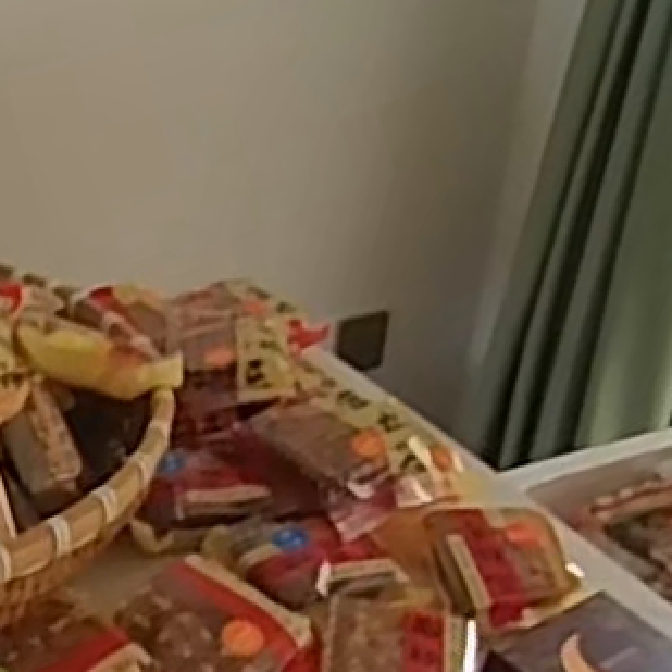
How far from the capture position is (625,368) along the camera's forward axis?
59.07 inches

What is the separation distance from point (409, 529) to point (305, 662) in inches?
5.07

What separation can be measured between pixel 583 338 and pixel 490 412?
23.9cm

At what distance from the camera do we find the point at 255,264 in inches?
79.91

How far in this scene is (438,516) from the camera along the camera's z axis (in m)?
0.770

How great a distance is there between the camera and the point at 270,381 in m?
0.816

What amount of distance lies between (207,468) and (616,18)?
0.916m

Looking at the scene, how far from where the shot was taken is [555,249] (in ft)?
5.318

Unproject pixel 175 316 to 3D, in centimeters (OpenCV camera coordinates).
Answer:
(-10.6, -1.3, 88.9)

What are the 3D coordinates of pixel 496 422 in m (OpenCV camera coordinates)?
(0.195, 0.106, 1.725)

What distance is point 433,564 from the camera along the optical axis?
29.57 inches

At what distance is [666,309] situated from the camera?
1500 millimetres

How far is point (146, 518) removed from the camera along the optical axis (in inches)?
29.02

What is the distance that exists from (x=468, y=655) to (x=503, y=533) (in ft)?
0.332

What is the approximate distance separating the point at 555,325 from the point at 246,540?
3.068 feet

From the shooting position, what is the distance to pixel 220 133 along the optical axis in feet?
6.595

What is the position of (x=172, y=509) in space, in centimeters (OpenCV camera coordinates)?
(-8.9, 9.4, 74.3)
